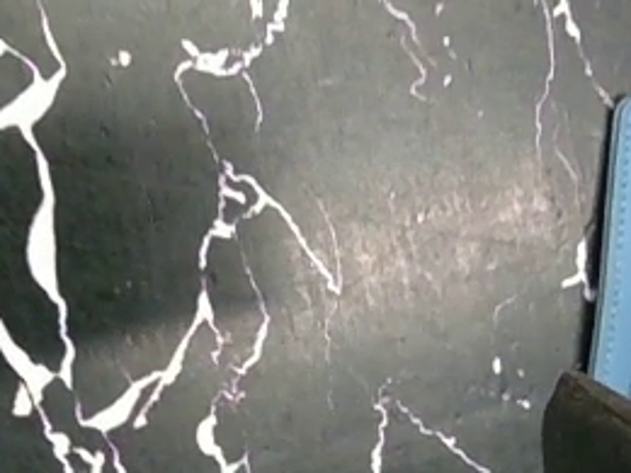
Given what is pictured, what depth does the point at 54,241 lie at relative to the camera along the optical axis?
0.237 m

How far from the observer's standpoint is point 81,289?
0.240 metres

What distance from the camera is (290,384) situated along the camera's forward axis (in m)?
0.256

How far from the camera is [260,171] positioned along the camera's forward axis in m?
0.245

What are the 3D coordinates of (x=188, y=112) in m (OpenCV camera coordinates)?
(-0.029, -0.028, 0.239)

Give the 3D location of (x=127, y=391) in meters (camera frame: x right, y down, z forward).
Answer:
(-0.045, 0.037, 0.247)

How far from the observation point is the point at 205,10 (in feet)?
0.773

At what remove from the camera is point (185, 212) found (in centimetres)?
24.3

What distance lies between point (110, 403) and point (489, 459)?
9.8cm

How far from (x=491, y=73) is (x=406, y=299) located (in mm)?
58

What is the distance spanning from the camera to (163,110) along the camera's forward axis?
0.238m

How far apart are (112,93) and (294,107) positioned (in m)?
0.042

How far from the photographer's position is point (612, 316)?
0.266m

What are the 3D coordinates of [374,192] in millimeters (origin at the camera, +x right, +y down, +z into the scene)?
(14, -10, 252)

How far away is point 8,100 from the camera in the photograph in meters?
0.229

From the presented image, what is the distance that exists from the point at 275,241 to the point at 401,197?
3.2 centimetres
